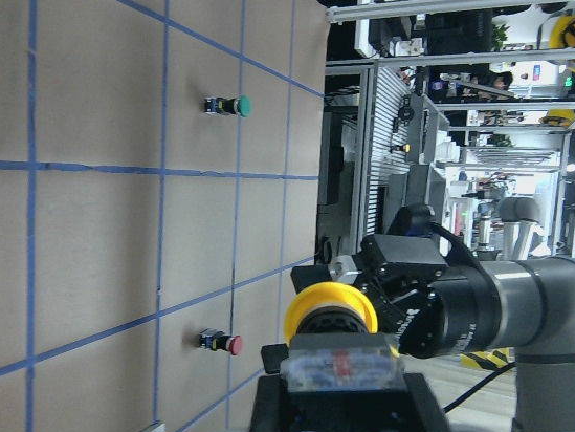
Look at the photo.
Prompt: Range to pixel x=365, y=310? [inches] Round it. Just the number.
Response: 8

Prompt: What distance separates pixel x=56, y=150 from the camera? [inches] Round it. Just the number.
Response: 24

Prompt: Say the depth of pixel x=291, y=261. [inches] Round it. Just the number.
Response: 50

